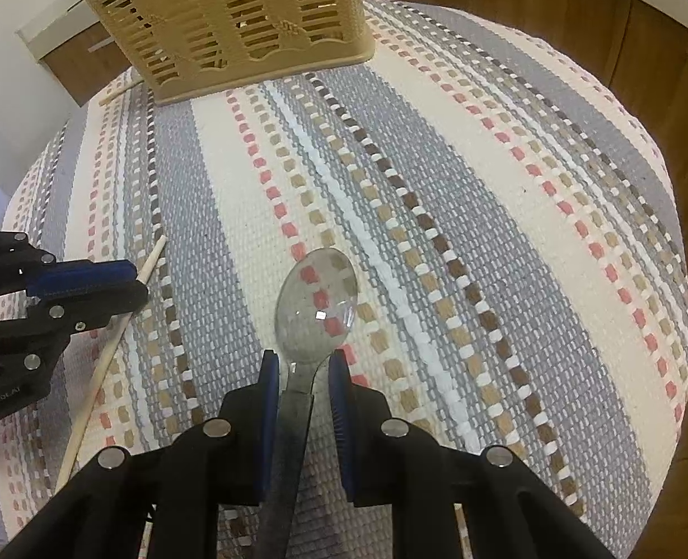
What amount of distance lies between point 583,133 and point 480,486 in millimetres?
199

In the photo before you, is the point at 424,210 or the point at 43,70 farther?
the point at 43,70

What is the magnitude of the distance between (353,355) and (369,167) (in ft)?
0.304

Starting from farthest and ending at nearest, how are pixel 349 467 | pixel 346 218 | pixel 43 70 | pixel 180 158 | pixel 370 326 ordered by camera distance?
pixel 43 70 → pixel 180 158 → pixel 346 218 → pixel 370 326 → pixel 349 467

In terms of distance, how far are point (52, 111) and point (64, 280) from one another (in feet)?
2.154

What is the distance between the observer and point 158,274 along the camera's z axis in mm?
160

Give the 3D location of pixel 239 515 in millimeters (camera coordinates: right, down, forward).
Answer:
(-38, 94, 109)

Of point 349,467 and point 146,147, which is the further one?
point 146,147

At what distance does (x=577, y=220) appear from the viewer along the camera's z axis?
137mm

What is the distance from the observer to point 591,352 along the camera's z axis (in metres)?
0.114

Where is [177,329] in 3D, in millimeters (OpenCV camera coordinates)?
(-77, 23, 146)

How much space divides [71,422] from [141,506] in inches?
4.98

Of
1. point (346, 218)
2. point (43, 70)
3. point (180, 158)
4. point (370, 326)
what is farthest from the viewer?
point (43, 70)

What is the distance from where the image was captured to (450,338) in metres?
0.127

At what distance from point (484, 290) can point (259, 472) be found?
0.107 metres

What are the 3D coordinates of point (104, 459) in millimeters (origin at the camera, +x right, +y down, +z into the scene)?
(-54, 42, 58)

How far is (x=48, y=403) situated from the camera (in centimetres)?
13.8

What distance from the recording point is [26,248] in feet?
0.392

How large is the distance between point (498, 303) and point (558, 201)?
0.066m

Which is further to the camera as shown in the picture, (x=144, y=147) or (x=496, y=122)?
(x=144, y=147)

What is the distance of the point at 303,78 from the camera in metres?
0.210

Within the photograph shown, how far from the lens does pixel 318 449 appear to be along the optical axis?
11.7 centimetres

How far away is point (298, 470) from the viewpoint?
0.115 meters
